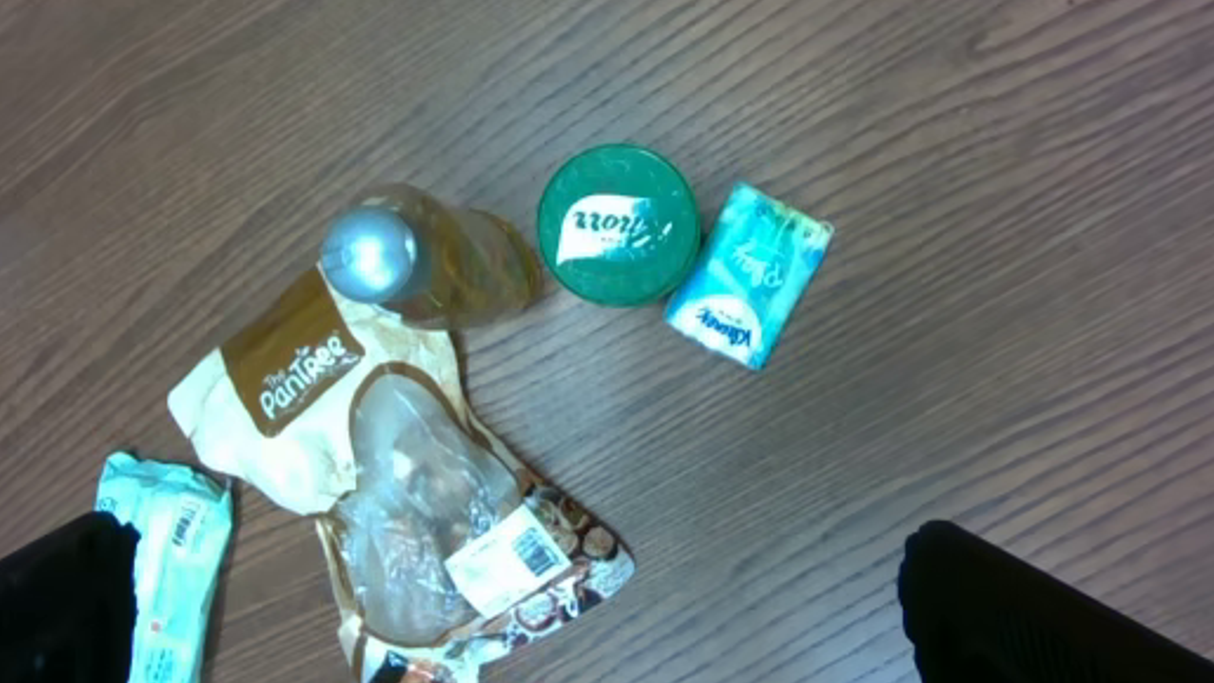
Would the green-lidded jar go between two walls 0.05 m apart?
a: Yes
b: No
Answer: b
